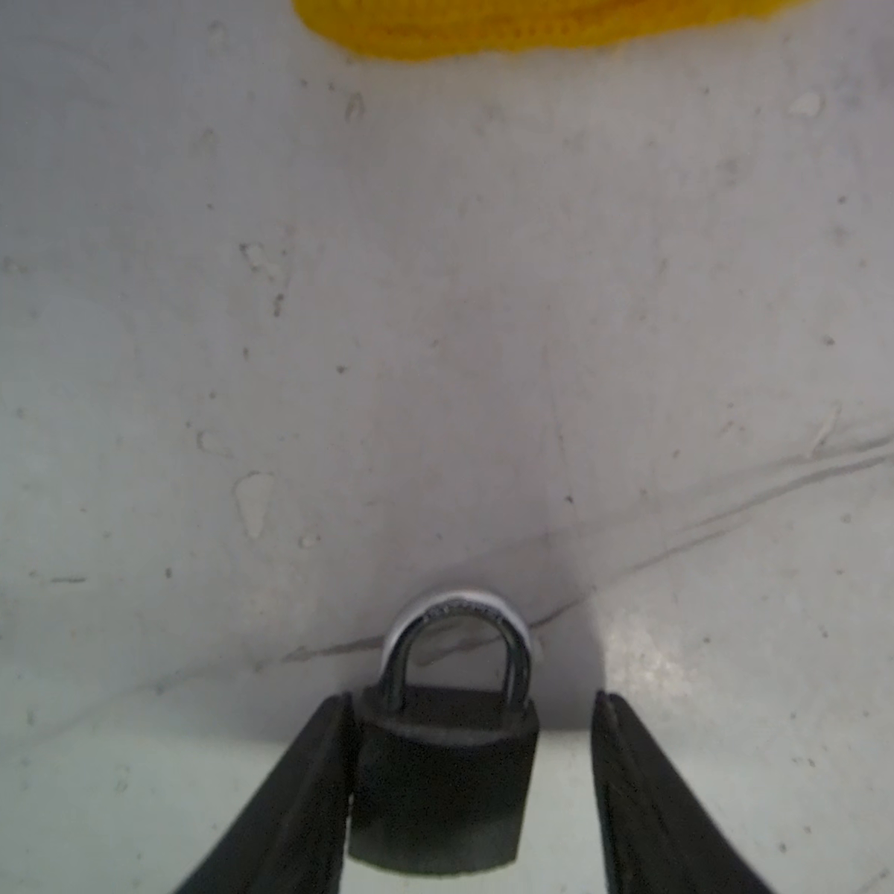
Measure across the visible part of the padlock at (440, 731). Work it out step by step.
Real size ≈ 3.0 cm
Edges: (361, 728), (537, 736)
Size in the image = √((537 − 361)² + (736 − 728)²) = 176 px
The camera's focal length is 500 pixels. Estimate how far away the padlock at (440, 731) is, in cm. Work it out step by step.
Depth = focal length × real size / size in the image = 500 × 3.0 / 176 = 8.5 cm
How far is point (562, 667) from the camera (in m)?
0.097
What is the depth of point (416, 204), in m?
0.078
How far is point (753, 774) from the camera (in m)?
0.103
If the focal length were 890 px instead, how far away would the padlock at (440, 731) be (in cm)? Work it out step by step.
Depth = focal length × real size / size in the image = 890 × 3.0 / 176 = 15.2 cm
